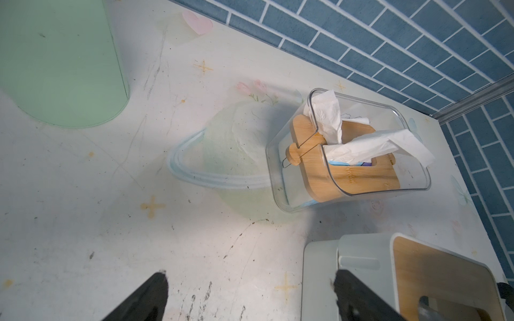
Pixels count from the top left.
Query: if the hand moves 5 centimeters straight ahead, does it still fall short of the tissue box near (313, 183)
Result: yes
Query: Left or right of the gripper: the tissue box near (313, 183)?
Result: right
